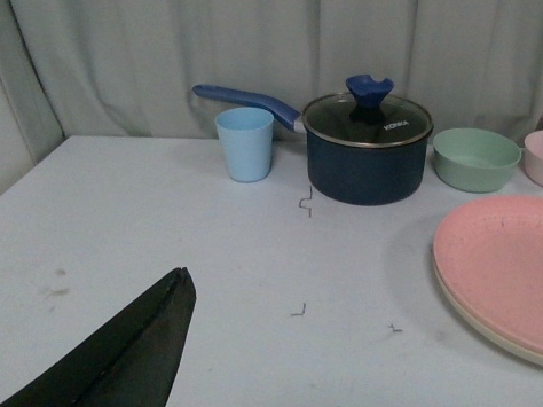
### Left of the end effector or right of it, where's the pink plate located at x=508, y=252?
Right!

